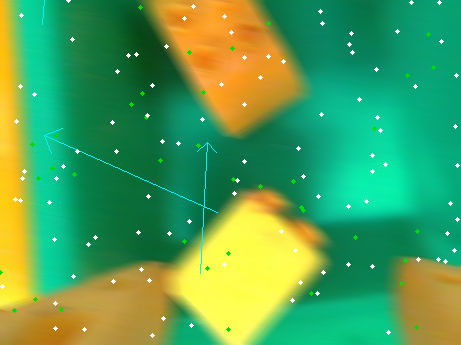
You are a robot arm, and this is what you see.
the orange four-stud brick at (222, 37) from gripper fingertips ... 0.079 meters
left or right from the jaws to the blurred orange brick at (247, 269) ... Left
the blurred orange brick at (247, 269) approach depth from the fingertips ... 0.035 meters
